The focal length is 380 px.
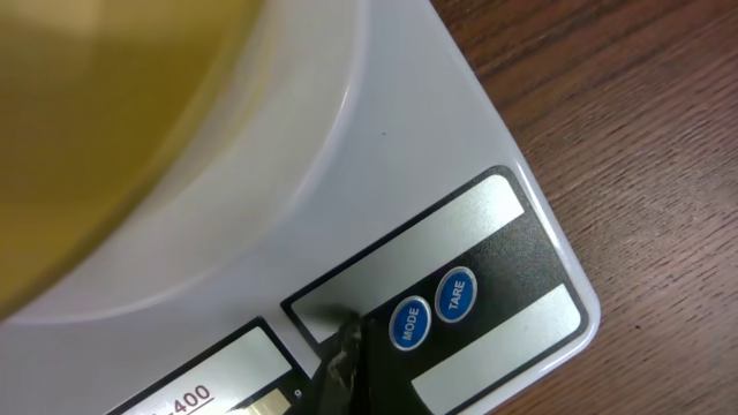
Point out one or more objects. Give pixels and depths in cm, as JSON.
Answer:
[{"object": "blue MODE button", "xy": [408, 325], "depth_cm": 10.1}, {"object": "TARE button", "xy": [457, 293], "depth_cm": 10.1}, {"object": "bowl", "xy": [104, 127], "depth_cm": 7.6}]

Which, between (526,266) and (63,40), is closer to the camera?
(63,40)

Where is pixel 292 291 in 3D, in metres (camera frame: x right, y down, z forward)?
(-0.020, 0.021, 0.097)

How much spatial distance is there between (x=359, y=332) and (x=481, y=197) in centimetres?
4.6

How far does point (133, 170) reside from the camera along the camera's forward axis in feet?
0.25

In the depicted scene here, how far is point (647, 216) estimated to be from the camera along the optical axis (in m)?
0.12

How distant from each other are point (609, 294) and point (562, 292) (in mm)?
31

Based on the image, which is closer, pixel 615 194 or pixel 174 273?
pixel 174 273

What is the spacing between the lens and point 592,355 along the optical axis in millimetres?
123

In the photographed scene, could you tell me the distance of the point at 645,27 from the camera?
11.8cm

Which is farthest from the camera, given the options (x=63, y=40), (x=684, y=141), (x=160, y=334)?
(x=684, y=141)

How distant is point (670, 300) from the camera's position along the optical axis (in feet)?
0.40

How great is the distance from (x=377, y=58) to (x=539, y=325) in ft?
0.28

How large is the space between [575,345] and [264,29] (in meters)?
0.12

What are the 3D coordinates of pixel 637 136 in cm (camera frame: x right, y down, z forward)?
(8.6, -2.3, 12.0)

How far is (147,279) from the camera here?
0.08 m

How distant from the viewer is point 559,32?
117 mm

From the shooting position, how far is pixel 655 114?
12.0 cm
